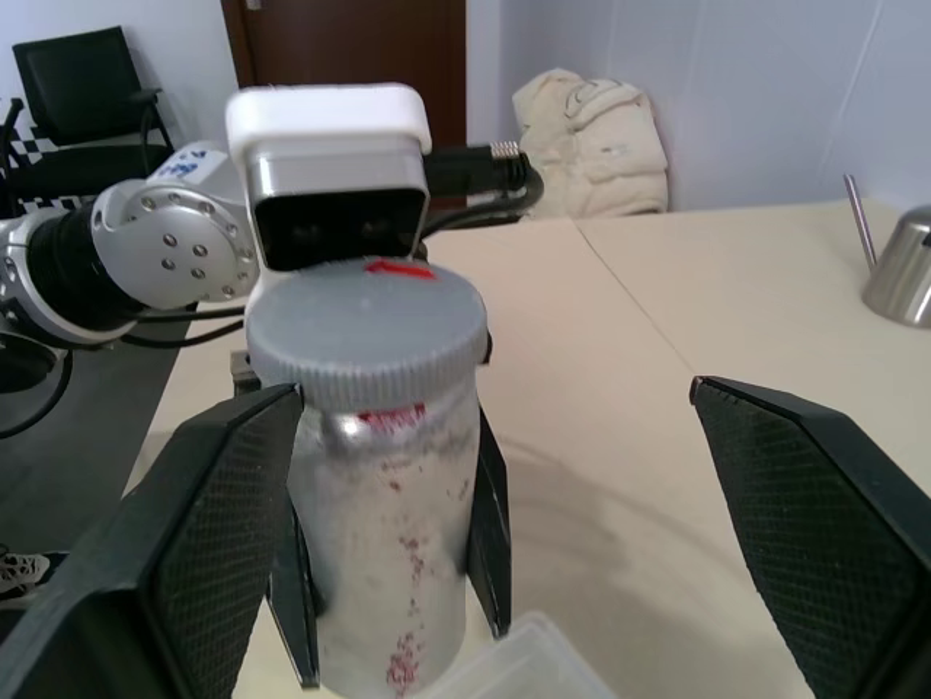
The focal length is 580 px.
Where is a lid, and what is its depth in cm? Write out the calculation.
Position in the image: (376, 334)
Opposite edges: (248, 341), (486, 328)
Apparent size = sqrt((486 - 248)**2 + (341 - 328)**2) = 238 px
Physical size ~ 4.6 cm
Depth = focal length * physical size / apparent size = 580 * 4.6 / 238 = 11.2 cm
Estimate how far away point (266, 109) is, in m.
0.121
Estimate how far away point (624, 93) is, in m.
1.152
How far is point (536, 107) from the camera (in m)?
1.326
